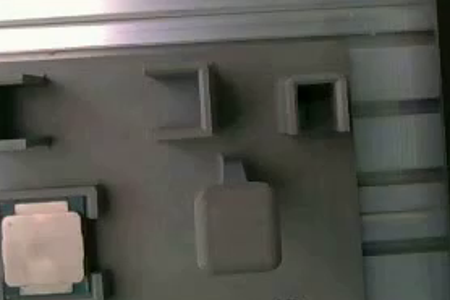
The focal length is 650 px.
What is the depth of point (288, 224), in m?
0.362
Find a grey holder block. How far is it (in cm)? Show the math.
Pixel: (313, 99)
Edge pixels: (279, 106), (348, 102)
Size in the image = sqrt((348 - 279)^2 + (106 - 102)^2) = 69 px
Real size: about 3.5 cm
Distance from the camera = focal length * real size / size in the image = 650 * 3.5 / 69 = 33.0 cm
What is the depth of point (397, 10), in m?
0.373
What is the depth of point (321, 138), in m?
0.365
